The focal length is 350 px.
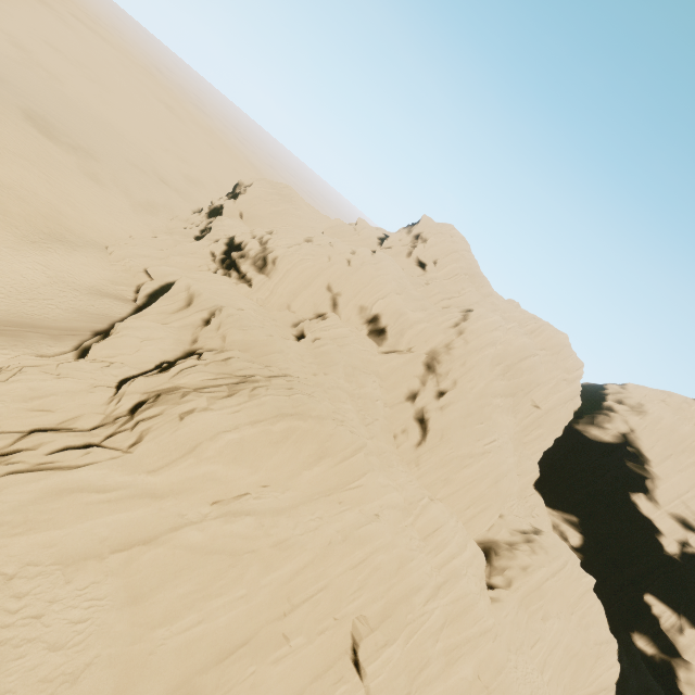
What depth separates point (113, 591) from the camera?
34.5 ft

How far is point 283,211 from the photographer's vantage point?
2157 inches

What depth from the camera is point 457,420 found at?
2770cm

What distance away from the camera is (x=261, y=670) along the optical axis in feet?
46.9

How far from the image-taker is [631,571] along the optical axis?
3281 centimetres

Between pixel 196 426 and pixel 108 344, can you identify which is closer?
pixel 196 426

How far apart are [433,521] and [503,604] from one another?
901cm

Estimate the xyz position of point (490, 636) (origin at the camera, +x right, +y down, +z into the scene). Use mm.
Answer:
(8289, 16799, 20172)

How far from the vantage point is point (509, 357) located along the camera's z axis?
1373 inches

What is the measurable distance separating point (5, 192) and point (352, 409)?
35980 mm

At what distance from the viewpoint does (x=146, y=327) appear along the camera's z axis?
21625mm

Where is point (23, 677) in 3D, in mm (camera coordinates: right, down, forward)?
(-7754, 7884, 8312)

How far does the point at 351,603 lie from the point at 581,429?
3420cm

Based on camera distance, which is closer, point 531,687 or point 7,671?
point 7,671

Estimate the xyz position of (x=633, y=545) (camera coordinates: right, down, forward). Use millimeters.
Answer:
(27688, 19177, 33625)

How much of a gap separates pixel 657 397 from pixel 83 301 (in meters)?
60.8

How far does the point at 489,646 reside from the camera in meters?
19.9

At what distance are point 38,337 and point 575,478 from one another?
50.4 metres

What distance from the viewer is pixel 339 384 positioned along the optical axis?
78.0 ft

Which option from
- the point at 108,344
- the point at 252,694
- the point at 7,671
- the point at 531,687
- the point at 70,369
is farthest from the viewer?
the point at 531,687

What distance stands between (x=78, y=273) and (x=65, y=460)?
2684 centimetres

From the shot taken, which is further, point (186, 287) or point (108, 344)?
point (186, 287)

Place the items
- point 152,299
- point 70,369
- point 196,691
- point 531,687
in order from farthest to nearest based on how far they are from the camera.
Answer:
point 152,299
point 531,687
point 70,369
point 196,691
